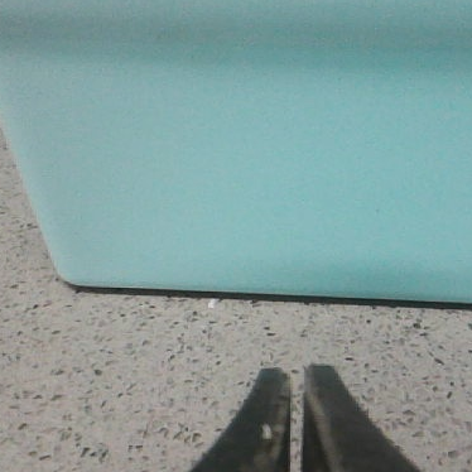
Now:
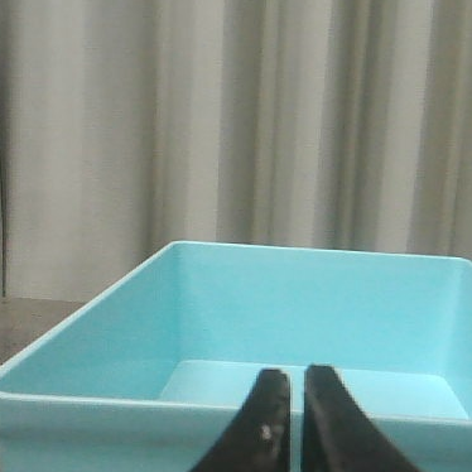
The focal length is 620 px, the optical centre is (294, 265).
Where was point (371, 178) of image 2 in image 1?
out of view
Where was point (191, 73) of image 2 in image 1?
out of view
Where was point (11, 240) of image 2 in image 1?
out of view
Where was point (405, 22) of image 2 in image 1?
out of view
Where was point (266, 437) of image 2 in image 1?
on the gripper
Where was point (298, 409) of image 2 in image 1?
moved
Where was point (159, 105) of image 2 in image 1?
out of view
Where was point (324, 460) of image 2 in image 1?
on the gripper
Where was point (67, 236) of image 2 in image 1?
out of view
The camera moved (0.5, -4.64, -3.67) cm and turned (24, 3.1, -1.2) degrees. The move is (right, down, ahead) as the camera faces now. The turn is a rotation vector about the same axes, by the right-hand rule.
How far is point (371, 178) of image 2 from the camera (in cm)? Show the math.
Match in image 1: out of view, so can't triangulate
Depth ≈ 70.1 cm
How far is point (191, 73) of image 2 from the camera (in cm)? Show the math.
Match in image 1: out of view, so can't triangulate
Depth ≈ 66.7 cm
